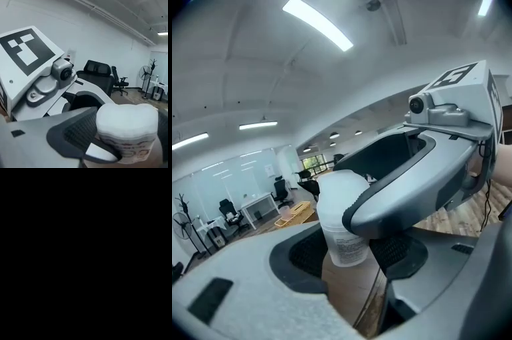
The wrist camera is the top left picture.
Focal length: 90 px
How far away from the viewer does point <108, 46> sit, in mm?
approximately 3369 mm
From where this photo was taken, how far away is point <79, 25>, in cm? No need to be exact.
approximately 289 cm
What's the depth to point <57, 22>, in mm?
approximately 2718 mm
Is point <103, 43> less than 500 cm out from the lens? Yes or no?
yes
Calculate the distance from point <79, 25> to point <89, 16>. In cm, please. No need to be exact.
approximately 51 cm
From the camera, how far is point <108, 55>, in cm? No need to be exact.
approximately 347 cm
